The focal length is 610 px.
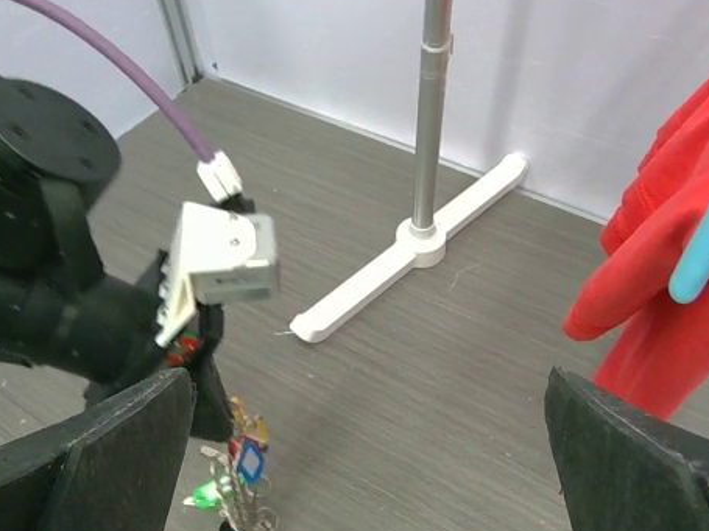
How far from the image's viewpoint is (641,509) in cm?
9.2

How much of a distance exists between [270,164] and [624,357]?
1.928ft

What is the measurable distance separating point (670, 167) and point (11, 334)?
12.67 inches

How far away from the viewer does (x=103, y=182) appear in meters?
0.264

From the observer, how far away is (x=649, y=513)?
0.090 meters

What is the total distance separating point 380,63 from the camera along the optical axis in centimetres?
80.4

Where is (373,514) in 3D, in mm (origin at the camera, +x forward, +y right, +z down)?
(505, 16, 212)

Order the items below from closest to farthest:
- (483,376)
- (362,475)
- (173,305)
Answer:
(173,305)
(362,475)
(483,376)

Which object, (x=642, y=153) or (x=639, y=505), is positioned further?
(x=642, y=153)

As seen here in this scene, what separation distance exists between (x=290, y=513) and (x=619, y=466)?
1.501 feet

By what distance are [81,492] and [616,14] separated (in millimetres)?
649

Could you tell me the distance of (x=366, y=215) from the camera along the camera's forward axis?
0.756 m

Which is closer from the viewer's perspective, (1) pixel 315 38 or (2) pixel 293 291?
(2) pixel 293 291

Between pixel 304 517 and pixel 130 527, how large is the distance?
0.429 meters

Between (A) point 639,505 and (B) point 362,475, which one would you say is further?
(B) point 362,475

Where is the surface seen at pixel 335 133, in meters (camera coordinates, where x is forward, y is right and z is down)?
(0.877, -0.025, -0.185)

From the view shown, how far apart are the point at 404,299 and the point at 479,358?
0.107 metres

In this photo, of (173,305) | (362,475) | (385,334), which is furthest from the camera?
(385,334)

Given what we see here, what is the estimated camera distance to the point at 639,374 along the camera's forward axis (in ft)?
1.048

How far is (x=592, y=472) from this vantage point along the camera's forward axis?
0.372 feet

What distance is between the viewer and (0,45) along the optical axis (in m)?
0.782

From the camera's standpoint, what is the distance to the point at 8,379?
24.57 inches

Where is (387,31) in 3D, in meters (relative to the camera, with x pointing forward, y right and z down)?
(0.768, 0.041, -0.285)
